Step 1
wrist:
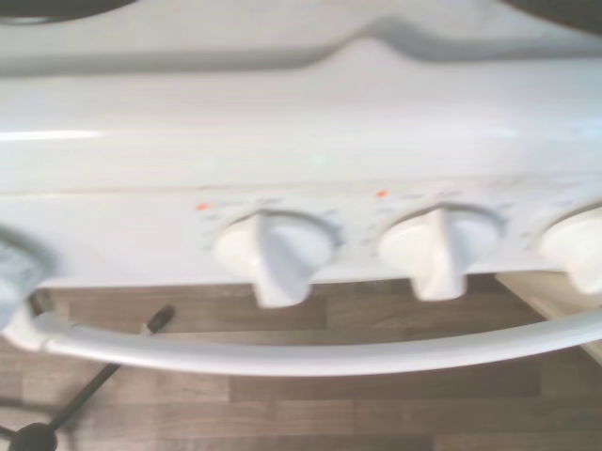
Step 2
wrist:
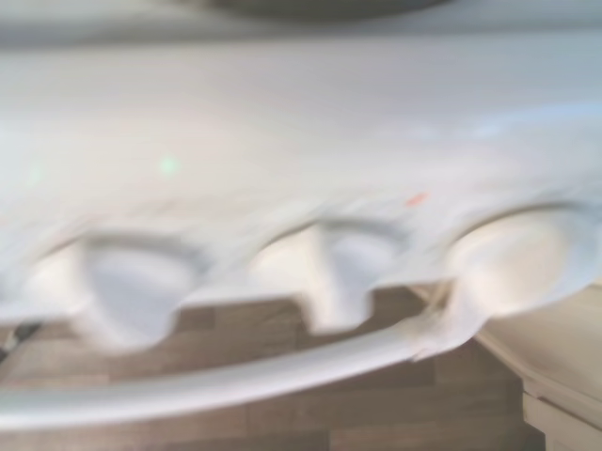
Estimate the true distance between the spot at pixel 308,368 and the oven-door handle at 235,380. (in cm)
3.6 centimeters
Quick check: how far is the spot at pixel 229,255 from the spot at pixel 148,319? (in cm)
3.4 centimeters
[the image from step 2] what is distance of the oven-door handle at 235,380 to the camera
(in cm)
27.7 centimeters
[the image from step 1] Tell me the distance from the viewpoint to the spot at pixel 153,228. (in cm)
23.5 centimeters
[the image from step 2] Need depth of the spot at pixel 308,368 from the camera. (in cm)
28.1 centimeters
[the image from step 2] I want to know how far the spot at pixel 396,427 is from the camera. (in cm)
108.1 centimeters
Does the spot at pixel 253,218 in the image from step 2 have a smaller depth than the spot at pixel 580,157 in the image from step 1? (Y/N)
Y
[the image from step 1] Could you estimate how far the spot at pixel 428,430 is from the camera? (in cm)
109.4 centimeters
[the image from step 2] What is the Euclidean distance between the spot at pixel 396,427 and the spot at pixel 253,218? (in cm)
100.9 centimeters
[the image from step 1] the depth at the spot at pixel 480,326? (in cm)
110.1 centimeters
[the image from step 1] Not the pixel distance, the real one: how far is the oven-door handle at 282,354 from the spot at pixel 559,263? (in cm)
15.9 centimeters
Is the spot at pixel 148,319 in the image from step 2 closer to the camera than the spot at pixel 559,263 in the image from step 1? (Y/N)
Y
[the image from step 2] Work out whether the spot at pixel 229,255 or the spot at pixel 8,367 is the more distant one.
the spot at pixel 8,367
